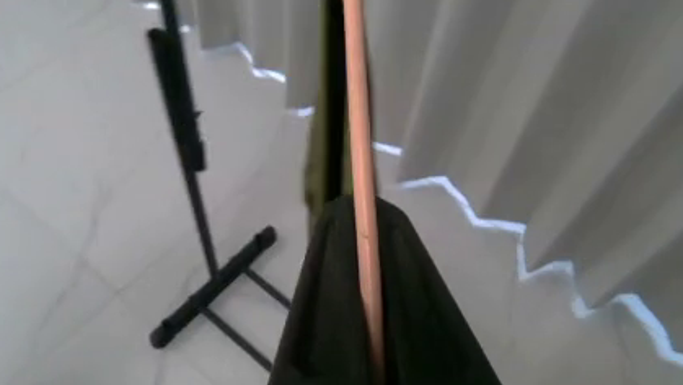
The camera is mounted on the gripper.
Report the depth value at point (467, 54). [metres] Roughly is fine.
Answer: 1.18
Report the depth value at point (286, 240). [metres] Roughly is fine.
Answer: 1.37
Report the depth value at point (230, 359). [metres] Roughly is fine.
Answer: 1.19
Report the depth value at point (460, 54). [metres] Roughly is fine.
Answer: 1.19
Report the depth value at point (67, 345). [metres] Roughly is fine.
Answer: 1.16
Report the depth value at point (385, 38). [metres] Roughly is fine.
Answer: 1.29
